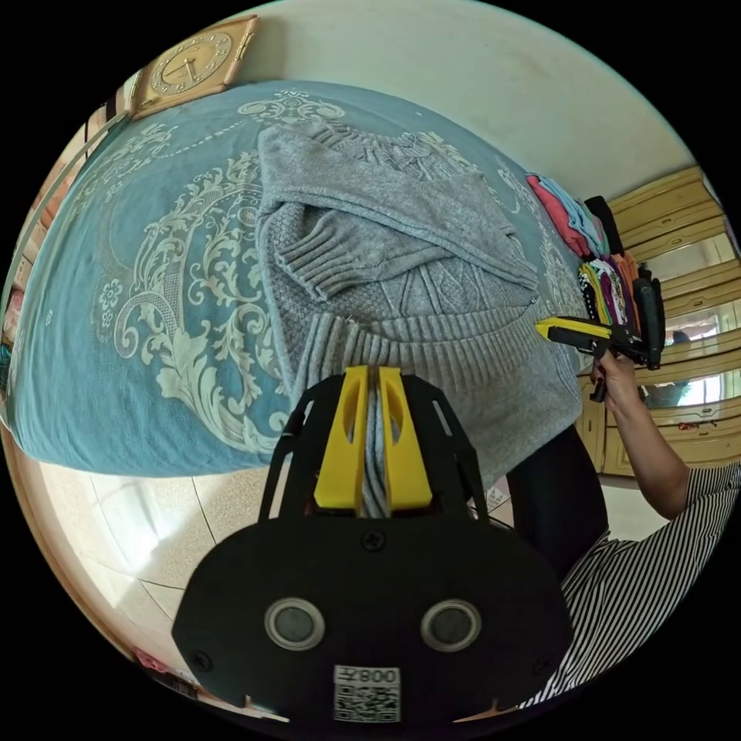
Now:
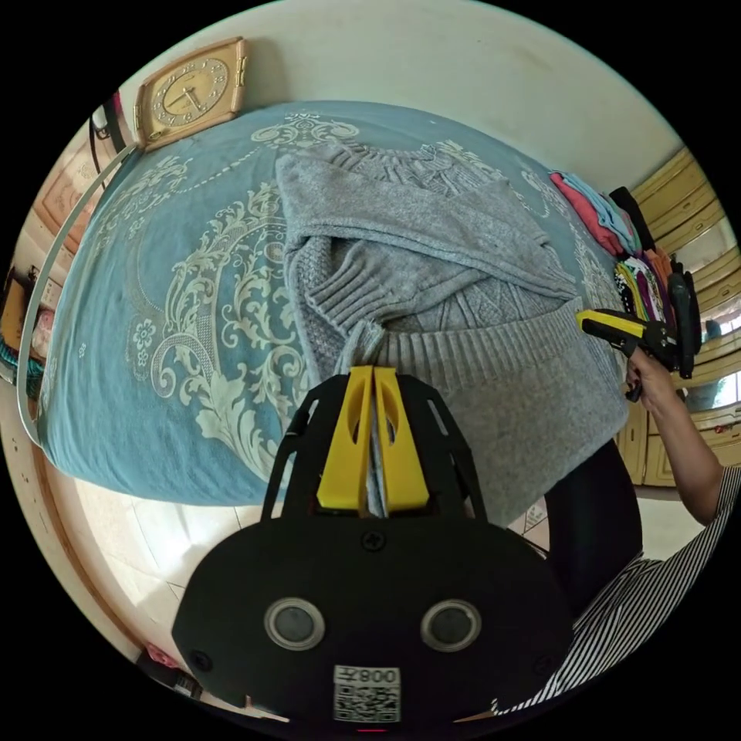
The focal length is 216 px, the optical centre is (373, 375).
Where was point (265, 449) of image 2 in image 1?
[225, 408]
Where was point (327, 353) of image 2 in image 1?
[292, 310]
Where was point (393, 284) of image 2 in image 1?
[360, 251]
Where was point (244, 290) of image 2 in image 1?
[214, 250]
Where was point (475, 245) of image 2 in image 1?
[442, 225]
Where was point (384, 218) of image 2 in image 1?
[358, 192]
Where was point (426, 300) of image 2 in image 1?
[391, 269]
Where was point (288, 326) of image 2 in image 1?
[255, 285]
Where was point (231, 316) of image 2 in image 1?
[199, 275]
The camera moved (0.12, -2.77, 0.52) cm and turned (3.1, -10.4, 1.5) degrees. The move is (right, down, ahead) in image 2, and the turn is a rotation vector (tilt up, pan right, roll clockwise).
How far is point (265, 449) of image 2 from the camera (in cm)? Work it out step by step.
Same point in image 1: (225, 408)
Lens distortion: too large to triangulate
Depth by eye: about 18.2 cm
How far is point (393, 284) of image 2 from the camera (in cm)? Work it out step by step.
Same point in image 1: (360, 251)
Lens distortion: too large to triangulate
Depth by eye: about 21.7 cm
